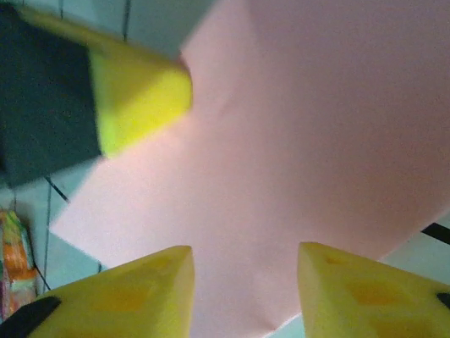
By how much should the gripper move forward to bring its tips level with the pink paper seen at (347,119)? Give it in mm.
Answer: 26 mm
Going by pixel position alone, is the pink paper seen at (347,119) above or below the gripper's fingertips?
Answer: Above
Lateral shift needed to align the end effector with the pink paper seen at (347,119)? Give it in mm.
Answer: Right by 32 mm
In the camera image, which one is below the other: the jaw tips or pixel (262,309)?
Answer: Pixel (262,309)
